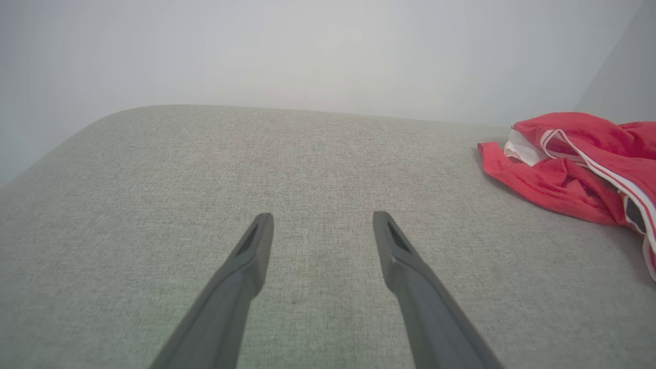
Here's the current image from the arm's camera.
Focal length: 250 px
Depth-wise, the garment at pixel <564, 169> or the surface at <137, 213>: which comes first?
The surface at <137, 213> is closer to the camera.
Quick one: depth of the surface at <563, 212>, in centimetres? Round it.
21cm or so.
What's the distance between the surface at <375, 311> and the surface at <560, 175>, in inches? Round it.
About 9in.
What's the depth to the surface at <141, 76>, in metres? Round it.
The camera is 0.49m from the surface at <141, 76>.
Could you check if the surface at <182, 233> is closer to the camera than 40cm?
Yes.
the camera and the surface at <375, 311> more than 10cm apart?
Yes.
